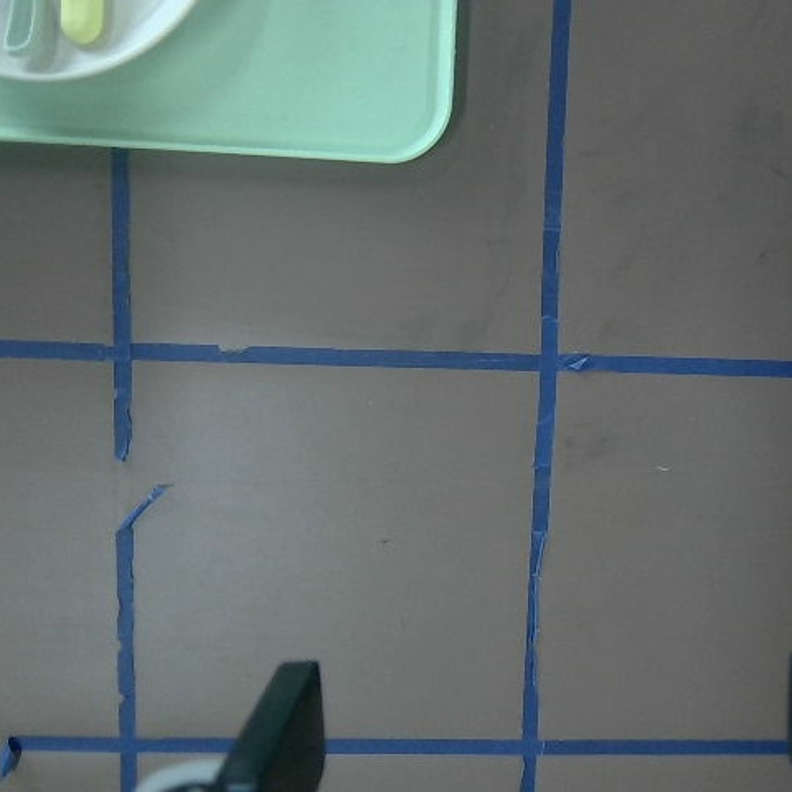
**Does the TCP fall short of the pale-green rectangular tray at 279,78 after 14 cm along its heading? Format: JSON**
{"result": true}

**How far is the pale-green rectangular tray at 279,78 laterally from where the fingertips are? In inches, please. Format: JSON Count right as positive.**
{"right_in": -5.2}

